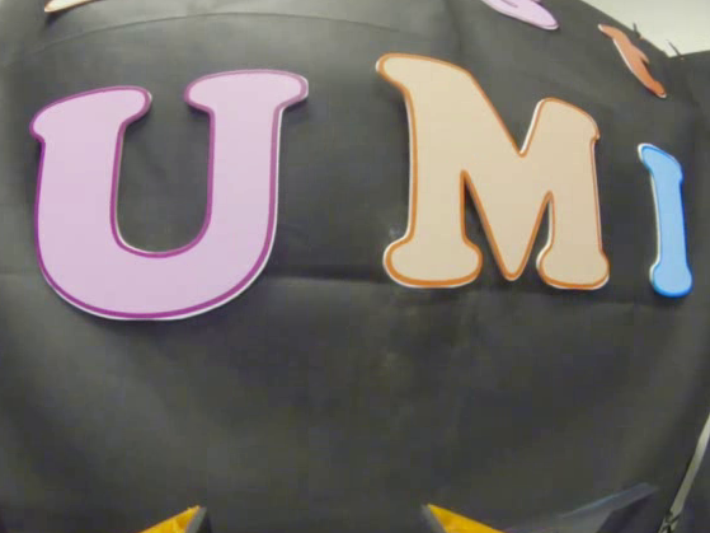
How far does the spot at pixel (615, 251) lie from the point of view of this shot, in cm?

47.1 centimeters

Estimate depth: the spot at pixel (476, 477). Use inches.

16.7 inches

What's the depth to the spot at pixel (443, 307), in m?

0.412 meters

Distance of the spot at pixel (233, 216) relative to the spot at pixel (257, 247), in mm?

39 millimeters

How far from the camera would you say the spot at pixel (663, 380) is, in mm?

514 millimeters

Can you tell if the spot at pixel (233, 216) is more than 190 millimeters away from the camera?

yes

